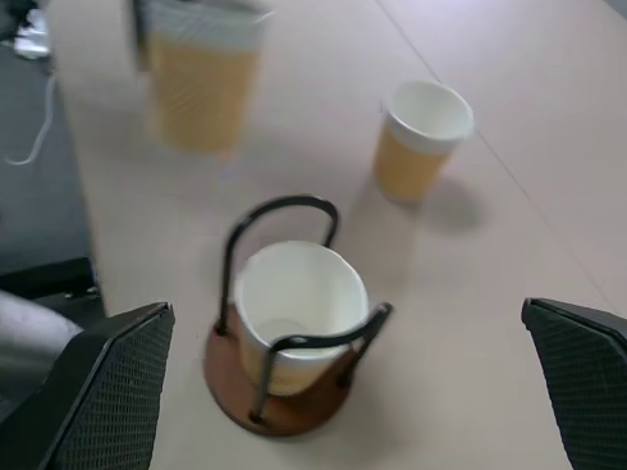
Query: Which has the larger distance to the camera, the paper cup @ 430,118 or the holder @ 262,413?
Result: the paper cup
